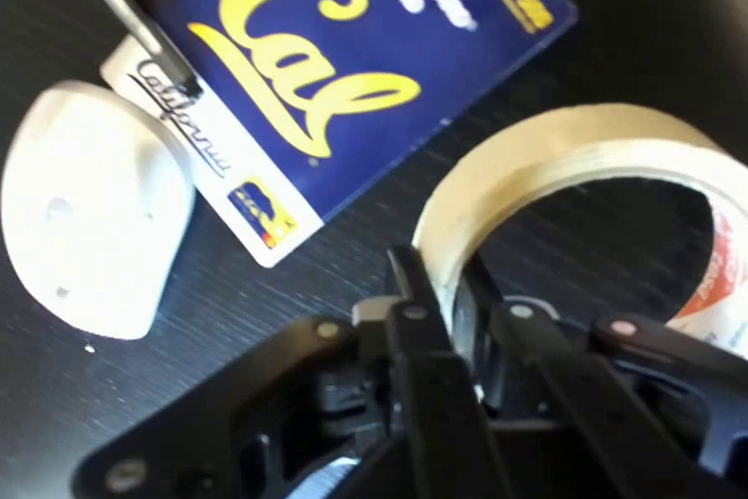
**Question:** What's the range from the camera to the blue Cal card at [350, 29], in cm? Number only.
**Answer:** 19.7

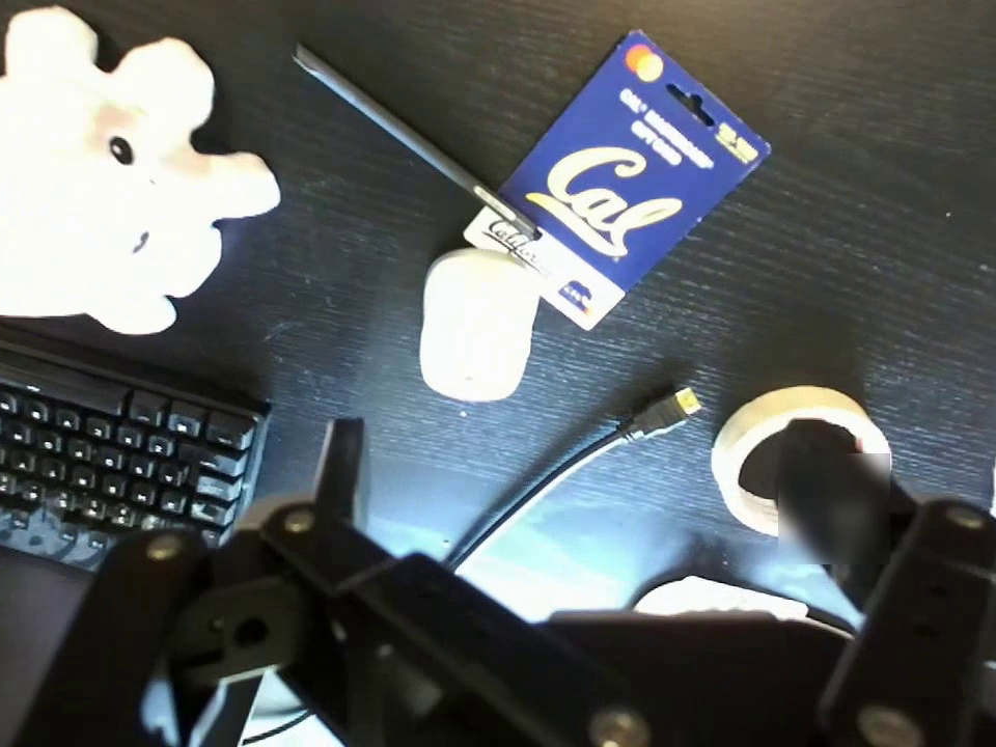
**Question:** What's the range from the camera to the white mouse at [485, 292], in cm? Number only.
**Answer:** 40.4

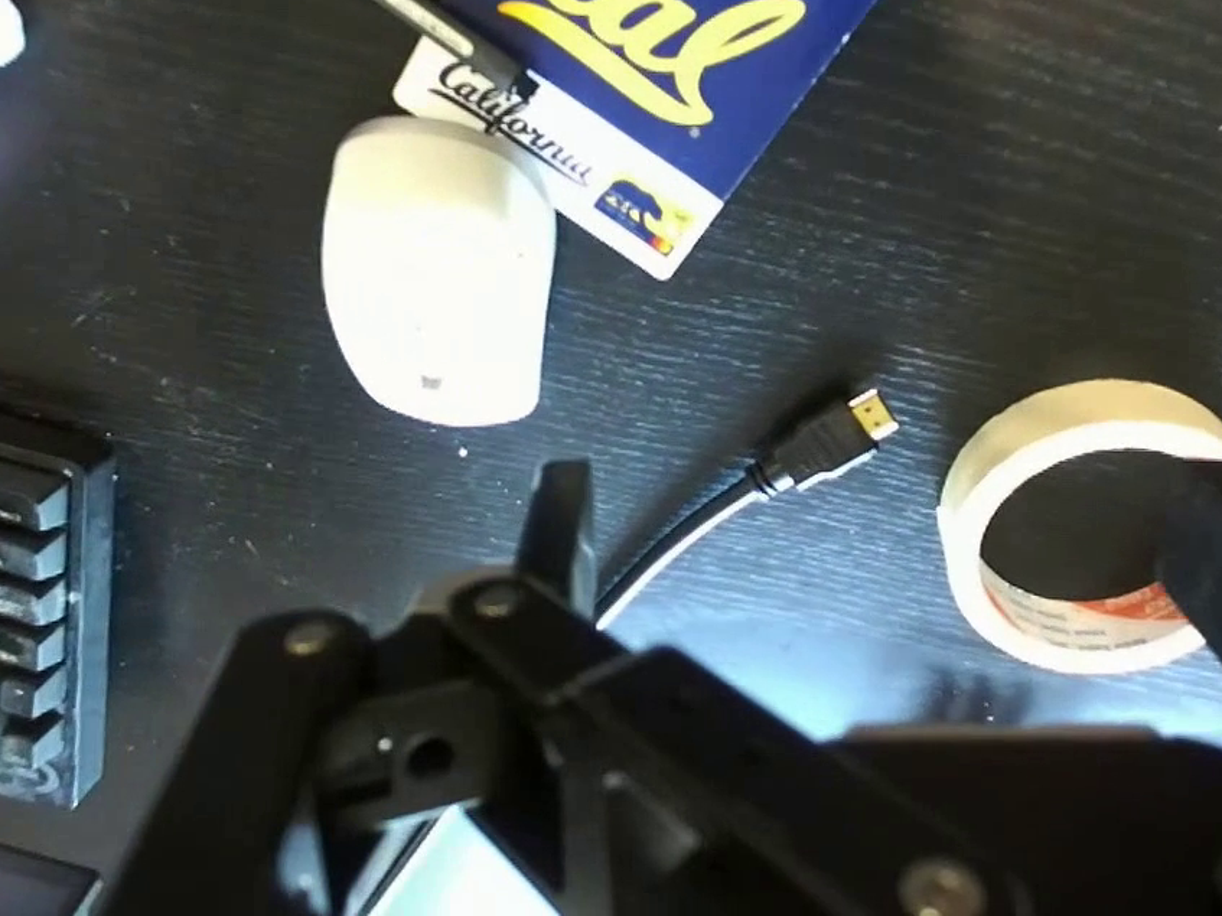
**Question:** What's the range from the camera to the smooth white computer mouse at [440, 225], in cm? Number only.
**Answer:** 27.8

